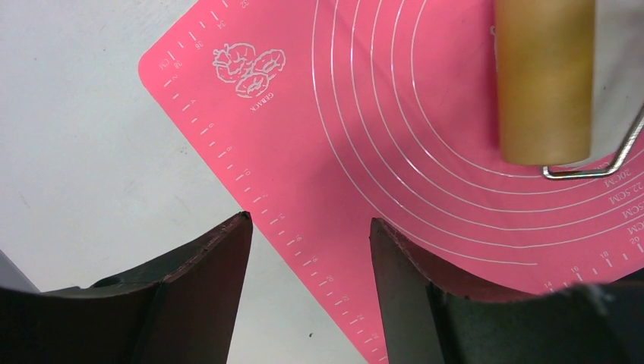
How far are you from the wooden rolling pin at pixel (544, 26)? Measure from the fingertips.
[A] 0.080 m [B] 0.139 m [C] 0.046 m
[B]
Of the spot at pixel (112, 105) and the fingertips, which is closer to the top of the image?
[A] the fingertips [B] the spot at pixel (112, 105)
[B]
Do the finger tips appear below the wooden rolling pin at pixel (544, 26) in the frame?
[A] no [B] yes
[B]
